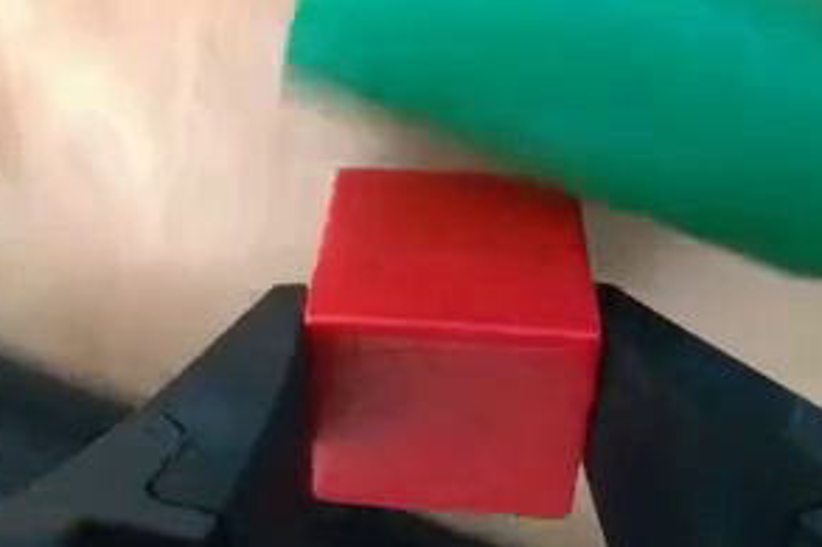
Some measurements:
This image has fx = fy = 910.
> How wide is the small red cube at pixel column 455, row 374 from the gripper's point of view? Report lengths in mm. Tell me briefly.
Around 28 mm, I'd say.
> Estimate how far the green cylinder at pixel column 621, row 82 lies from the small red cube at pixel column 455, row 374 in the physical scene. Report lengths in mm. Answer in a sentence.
I get 33 mm.
